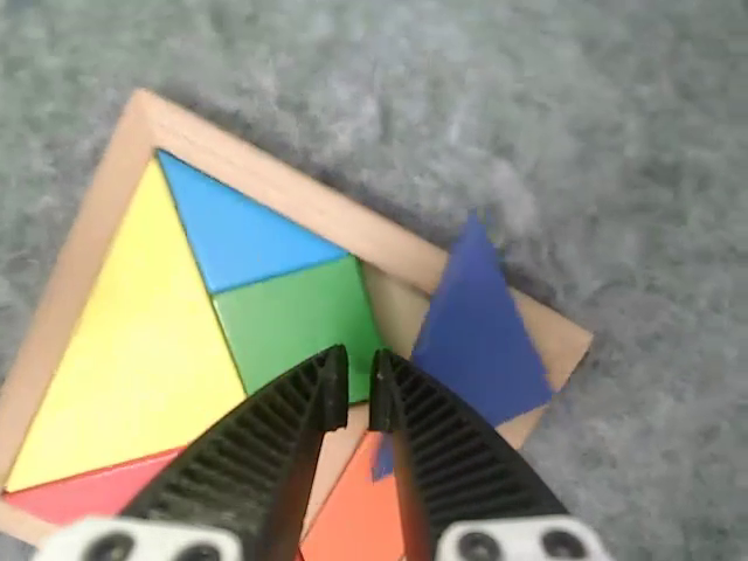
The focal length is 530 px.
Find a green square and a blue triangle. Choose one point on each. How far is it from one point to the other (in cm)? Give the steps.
Green square: pixel (278, 320), depth: about 12.8 cm
Blue triangle: pixel (242, 242), depth: about 12.5 cm
Offset in the image plane: about 2.0 cm
Depth offset = 12.8 - 12.5 = 0.3 cm
Straight-line distance = sqrt(offset in the image plane^2 + depth offset^2) = sqrt(2.0^2 + 0.3^2) = 2.0 cm
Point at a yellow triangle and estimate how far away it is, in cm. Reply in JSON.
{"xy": [146, 376], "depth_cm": 13.3}
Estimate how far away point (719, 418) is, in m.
0.144
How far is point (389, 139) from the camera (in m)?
0.127
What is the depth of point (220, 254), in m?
0.125
